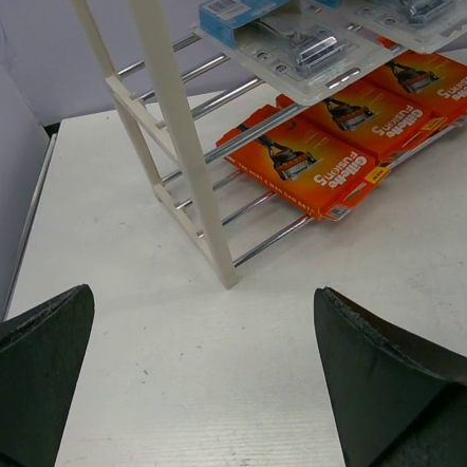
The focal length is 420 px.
The lateral shift required before the jaws line up with the blue box near (x=240, y=5) is 2 cm to the right.
The forward offset of the blue box near (x=240, y=5) from the gripper's fingertips along the gripper's axis is 36 cm.
